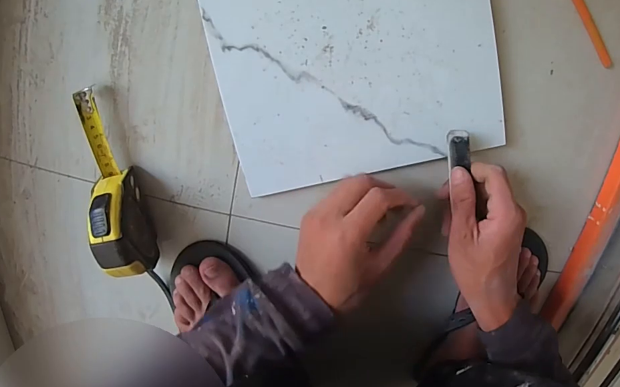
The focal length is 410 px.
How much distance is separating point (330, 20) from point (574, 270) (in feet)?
1.299

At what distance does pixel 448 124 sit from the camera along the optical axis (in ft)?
1.153

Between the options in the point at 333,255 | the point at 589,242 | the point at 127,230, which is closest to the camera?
the point at 333,255

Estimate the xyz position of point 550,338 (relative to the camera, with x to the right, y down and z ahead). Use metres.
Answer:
(0.217, 0.138, 0.317)

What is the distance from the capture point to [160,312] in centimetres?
45.2

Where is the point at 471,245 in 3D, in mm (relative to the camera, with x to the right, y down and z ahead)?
(135, 44, 326)

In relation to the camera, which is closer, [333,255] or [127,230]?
[333,255]

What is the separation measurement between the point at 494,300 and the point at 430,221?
105 millimetres

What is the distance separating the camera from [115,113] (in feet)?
1.187

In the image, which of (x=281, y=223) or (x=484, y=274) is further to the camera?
(x=281, y=223)

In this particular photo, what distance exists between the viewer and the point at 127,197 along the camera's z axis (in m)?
0.354

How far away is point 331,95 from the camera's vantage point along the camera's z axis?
347mm

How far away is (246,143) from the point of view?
1.214ft

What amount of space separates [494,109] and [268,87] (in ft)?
0.669

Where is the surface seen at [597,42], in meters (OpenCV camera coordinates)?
(0.286, -0.156, 0.321)

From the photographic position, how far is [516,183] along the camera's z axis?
15.27 inches

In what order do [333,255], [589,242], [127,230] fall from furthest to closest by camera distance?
[589,242] → [127,230] → [333,255]

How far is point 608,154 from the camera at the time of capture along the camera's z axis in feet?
1.230

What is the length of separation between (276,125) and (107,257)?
19.5 cm

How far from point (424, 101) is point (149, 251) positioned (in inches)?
11.54

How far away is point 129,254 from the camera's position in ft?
1.132

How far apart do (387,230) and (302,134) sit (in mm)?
112

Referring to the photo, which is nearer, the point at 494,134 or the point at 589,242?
the point at 494,134
